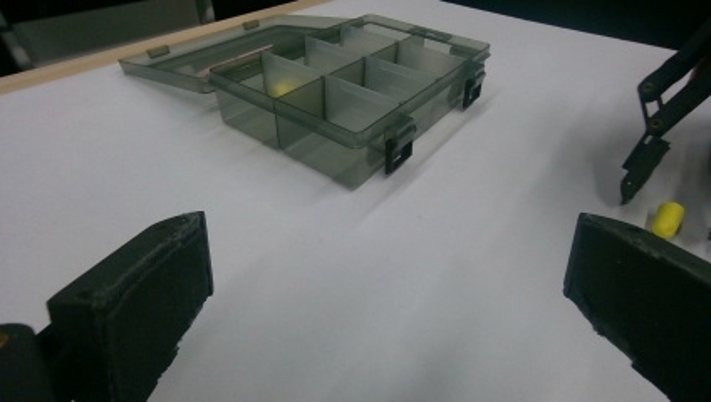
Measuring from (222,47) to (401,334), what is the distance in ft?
1.138

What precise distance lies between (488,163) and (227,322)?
0.194 metres

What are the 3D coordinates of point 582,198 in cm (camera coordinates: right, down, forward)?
(14.5, -0.2, 23.2)

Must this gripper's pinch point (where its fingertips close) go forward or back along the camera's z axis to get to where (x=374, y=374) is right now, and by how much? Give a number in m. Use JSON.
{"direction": "forward", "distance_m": 0.032}

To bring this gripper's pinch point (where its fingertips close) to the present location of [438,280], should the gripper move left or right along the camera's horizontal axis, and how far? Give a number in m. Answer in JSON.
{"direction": "right", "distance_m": 0.031}

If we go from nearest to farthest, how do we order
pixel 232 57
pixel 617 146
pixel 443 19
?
pixel 617 146 < pixel 232 57 < pixel 443 19

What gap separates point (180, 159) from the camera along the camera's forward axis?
9.47 inches

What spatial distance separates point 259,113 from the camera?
24.3 centimetres

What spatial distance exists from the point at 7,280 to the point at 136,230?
0.056 metres

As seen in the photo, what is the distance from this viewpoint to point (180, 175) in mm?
229

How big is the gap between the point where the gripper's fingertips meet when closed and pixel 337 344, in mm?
69

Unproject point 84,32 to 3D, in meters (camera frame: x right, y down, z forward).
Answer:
(-1.110, -0.692, 1.478)

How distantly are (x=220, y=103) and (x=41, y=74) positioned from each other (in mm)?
196

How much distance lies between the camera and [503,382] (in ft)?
0.478

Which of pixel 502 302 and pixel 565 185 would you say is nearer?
pixel 502 302

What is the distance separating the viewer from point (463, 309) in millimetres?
170

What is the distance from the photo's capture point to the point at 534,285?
0.181m

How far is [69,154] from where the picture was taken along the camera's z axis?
0.785 ft

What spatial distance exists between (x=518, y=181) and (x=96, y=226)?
0.254 meters

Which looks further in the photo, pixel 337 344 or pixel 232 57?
pixel 232 57

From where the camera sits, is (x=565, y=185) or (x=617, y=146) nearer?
(x=565, y=185)

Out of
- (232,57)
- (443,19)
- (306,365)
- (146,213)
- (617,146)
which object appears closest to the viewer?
(306,365)

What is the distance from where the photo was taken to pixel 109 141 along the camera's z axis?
9.93 inches

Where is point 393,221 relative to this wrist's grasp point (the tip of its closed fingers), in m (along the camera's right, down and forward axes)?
(0.012, 0.004, 0.095)

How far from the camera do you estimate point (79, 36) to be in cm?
147.6

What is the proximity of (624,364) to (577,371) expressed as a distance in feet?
0.073

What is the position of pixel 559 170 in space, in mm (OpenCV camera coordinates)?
(142, -22, 252)
